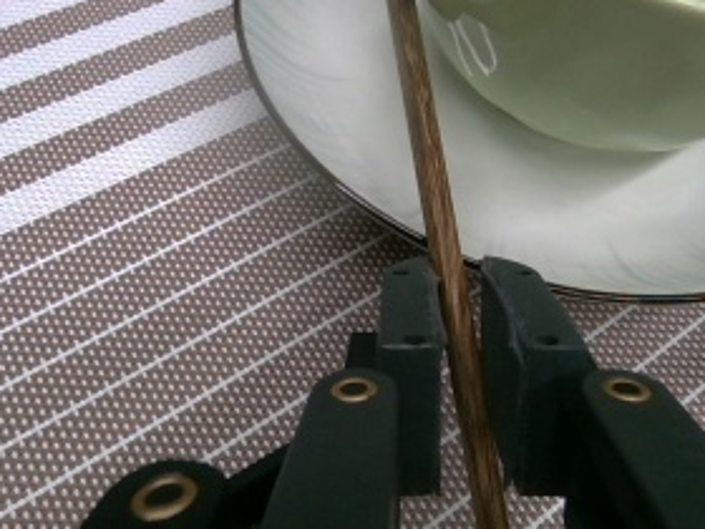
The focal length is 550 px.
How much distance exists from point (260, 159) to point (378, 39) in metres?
0.057

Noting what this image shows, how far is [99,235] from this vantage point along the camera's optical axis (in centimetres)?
14.6

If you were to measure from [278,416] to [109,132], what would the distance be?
3.79 inches

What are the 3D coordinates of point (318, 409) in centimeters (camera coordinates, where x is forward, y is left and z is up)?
(7.0, 0.4, -1.8)

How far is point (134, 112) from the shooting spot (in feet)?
0.556

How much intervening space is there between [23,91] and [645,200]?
184 mm

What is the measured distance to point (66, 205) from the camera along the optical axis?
0.488 feet

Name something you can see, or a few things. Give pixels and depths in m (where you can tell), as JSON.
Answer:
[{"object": "brown chopstick", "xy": [431, 162], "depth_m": 0.109}, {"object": "white plate", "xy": [676, 210], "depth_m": 0.152}, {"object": "green bowl", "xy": [686, 49]}]

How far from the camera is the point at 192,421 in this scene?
0.126 meters

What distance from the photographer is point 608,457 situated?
61 millimetres

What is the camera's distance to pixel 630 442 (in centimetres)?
6.0

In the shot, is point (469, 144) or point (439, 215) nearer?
point (439, 215)

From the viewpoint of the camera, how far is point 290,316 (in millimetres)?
143

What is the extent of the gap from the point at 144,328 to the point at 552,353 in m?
0.098

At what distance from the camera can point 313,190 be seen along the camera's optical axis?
0.543 feet

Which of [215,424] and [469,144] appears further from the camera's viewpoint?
[469,144]

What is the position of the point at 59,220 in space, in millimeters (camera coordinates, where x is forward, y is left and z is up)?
(146, 74, 11)

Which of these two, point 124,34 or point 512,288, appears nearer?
point 512,288
